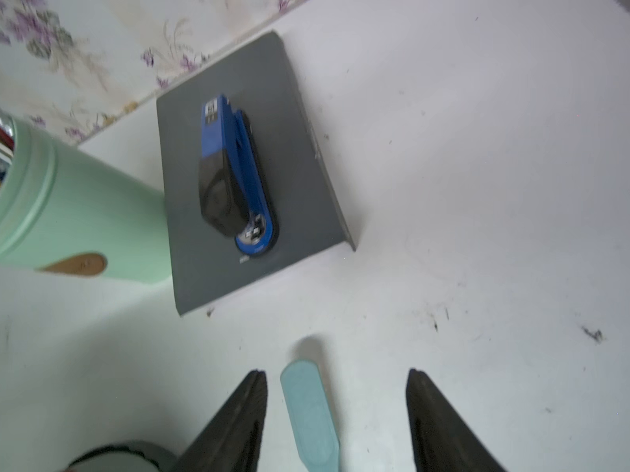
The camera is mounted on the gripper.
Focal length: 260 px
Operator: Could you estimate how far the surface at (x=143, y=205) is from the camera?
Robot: 11.0 in
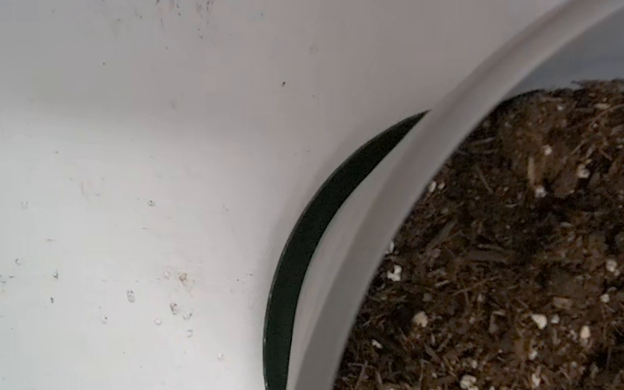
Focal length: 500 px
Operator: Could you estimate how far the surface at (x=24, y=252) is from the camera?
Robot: 9.7 in
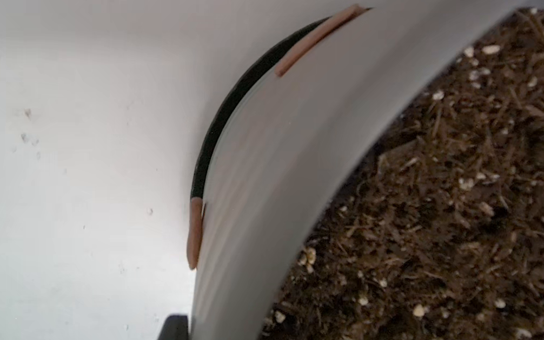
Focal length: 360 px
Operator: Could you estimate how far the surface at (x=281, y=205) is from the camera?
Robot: 2.6 in
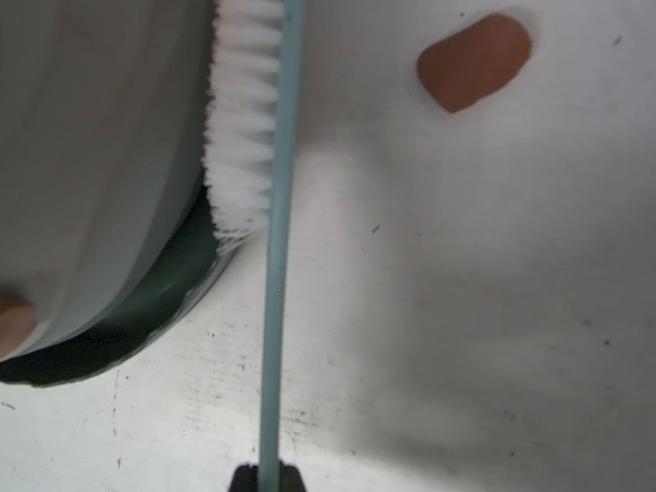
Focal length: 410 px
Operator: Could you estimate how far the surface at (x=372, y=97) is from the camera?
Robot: 5.2 in
